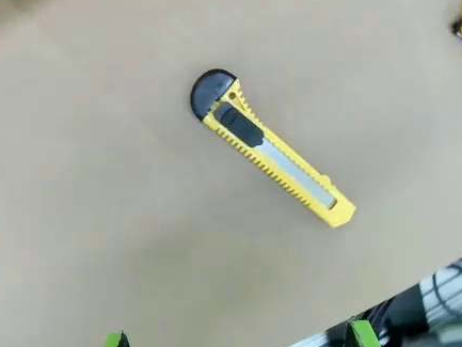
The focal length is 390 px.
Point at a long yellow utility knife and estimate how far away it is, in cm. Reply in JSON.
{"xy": [220, 107], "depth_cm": 24.5}
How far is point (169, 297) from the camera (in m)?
0.289
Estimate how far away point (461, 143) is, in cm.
27.1
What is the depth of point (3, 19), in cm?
22.7
